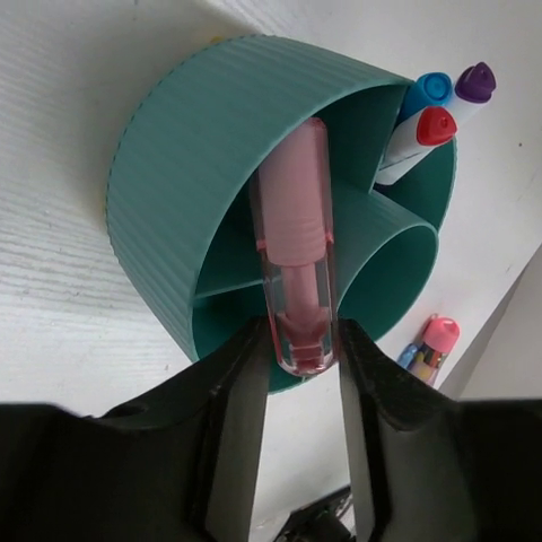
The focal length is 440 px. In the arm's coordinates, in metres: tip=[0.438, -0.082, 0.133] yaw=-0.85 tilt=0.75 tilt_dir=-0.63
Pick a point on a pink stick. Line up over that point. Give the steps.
Pink stick: pixel (294, 226)
Going straight down, the gripper lands at: (303, 325)
Gap right in the image ~ 0.006 m (measured in the arm's xy plane; from this camera angle, the point appears left of the landing spot)
Gap up in the image ~ 0.032 m
Image right, in the arm's axes = (cos(yaw), sin(yaw)) = (cos(-0.85), sin(-0.85)) = (0.660, -0.751)
Image up, in the arm's axes = (-sin(yaw), cos(yaw)) = (0.751, 0.660)
Move = gap right * image right + gap up * image up = 0.006 * (0.660, -0.751) + 0.032 * (0.751, 0.660) = (0.028, 0.017) m
Target = tip + move = (0.438, -0.082) + (0.028, 0.017) = (0.466, -0.065) m
Distance to move = sqrt(0.028**2 + 0.017**2) = 0.033 m
Lined up before moving (within 0.02 m)? 0.033 >= 0.02, so no
